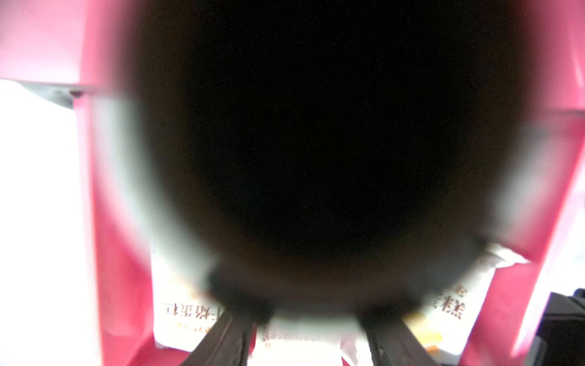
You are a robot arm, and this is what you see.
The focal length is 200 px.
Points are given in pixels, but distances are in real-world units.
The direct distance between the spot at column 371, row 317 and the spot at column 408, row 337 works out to 1.7 centimeters.
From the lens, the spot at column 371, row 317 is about 8.1 centimeters away.
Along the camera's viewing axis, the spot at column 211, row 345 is 6.3 centimeters out.
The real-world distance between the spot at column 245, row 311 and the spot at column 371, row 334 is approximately 5.2 centimeters.
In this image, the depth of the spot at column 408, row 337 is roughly 6.5 centimeters.
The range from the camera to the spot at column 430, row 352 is 10.7 centimeters.
